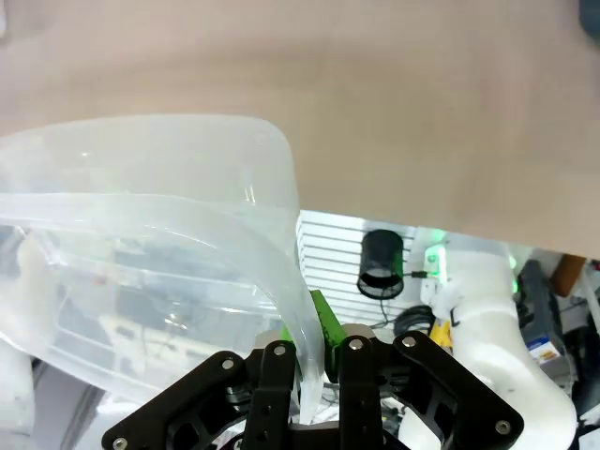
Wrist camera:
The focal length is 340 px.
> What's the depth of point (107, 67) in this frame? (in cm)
It's 33.3 centimeters away.
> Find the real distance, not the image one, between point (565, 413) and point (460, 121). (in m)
About 0.378 meters.
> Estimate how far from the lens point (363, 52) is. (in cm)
It's 28.4 centimeters away.
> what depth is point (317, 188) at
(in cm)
About 39.9 centimeters from the camera.
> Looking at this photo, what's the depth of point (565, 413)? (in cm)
Roughly 28.5 centimeters from the viewpoint.
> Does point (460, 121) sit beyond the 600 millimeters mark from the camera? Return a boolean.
false
